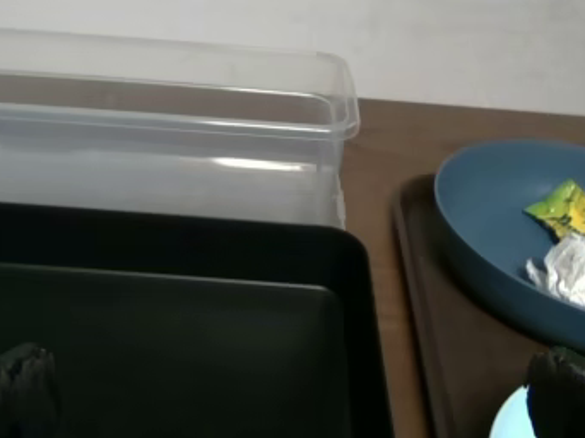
Which side edge of the image, left or right, would the black tray at <199, 317> reach if pushed sideways along the longest route out? Answer in JSON. Answer: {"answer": "right"}
Poking the bowl at <503, 173> so it moves toward the image's vertical centre line: right or left side? Answer in JSON. Answer: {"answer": "right"}
